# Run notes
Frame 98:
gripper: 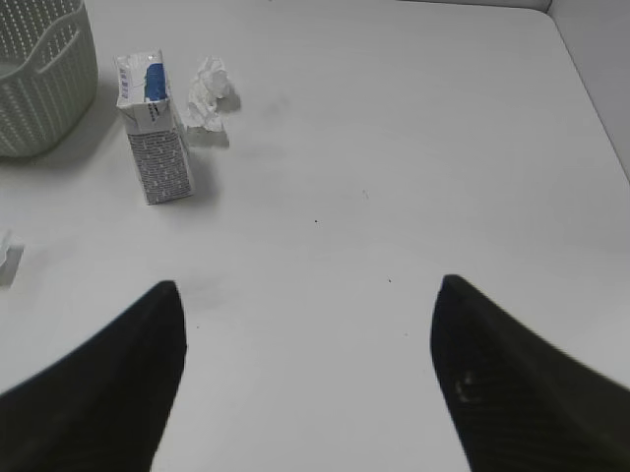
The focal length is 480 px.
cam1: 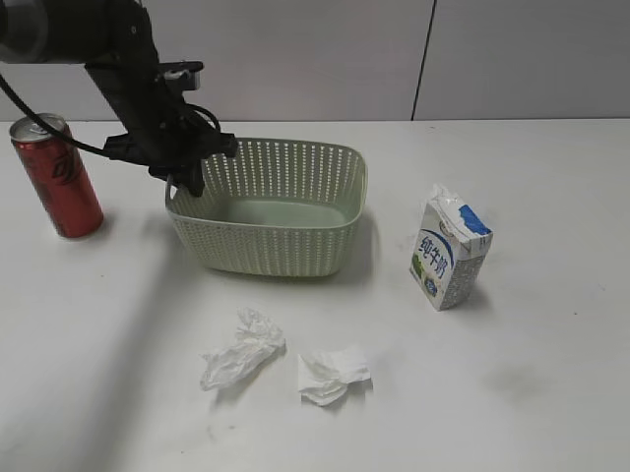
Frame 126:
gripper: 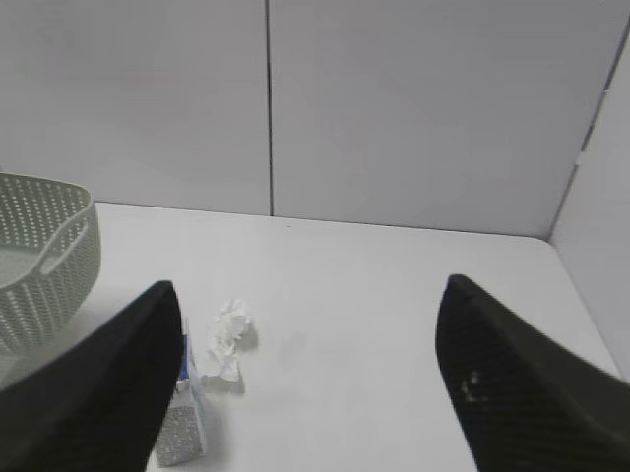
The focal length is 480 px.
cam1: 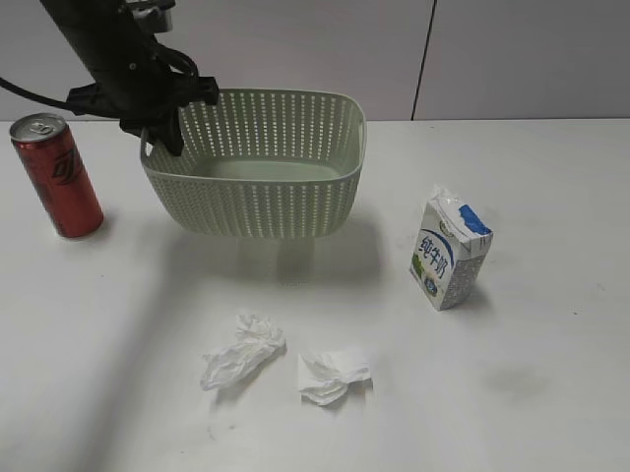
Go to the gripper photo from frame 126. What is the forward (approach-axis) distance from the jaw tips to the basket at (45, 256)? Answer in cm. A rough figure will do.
22 cm.
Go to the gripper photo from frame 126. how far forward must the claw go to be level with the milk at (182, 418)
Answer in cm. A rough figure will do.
17 cm.
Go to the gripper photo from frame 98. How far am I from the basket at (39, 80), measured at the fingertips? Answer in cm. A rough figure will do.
34 cm.
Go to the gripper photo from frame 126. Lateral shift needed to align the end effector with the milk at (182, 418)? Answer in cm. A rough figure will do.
Left 9 cm.
